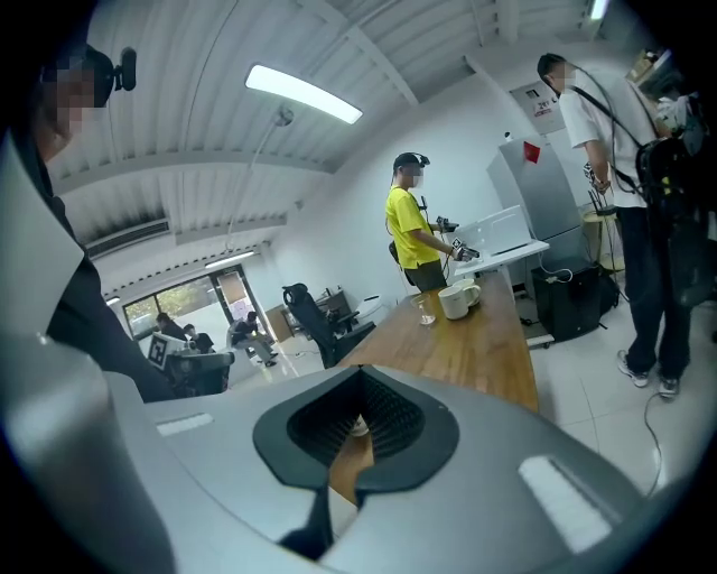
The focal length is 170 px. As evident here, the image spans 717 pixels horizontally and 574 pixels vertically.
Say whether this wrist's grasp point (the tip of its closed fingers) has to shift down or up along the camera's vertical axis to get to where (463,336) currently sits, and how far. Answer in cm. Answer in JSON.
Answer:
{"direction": "down", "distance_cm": 11.1}

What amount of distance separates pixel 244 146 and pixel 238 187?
77.6cm

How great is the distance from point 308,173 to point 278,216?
165.4cm

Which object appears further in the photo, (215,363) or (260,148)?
(260,148)

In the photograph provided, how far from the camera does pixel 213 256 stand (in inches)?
135.81

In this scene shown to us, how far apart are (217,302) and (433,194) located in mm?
5191

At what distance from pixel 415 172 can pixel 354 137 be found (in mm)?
1749

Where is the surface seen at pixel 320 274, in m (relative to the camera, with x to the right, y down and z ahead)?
(-0.873, -0.129, 3.526)

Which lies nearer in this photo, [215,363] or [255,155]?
[215,363]

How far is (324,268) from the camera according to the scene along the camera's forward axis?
3.406 m

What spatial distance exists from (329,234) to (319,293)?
1.385 metres

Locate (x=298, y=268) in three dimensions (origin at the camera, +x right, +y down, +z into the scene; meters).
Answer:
(-1.540, -0.283, 3.948)

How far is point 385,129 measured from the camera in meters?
1.840

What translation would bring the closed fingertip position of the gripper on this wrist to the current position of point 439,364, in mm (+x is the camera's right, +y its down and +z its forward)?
(200, 158, 268)

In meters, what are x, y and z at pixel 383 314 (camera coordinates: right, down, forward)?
(0.318, 0.506, 2.453)

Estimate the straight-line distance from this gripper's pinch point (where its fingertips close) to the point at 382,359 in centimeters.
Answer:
46.4

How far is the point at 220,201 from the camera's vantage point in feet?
6.581

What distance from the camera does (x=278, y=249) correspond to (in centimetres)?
424.3

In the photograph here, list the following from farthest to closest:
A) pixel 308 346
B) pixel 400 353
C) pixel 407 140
pixel 308 346 > pixel 407 140 > pixel 400 353

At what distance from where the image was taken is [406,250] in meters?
1.191

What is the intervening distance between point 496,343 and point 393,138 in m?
2.533

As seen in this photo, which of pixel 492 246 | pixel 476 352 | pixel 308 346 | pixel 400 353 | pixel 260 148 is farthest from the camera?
pixel 308 346

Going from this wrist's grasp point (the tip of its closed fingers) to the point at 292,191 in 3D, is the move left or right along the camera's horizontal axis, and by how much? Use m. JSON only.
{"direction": "left", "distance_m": 1.271}

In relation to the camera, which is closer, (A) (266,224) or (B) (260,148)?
(B) (260,148)

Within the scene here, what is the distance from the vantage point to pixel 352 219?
2649 mm

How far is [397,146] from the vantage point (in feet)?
6.110

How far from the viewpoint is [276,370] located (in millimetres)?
2551
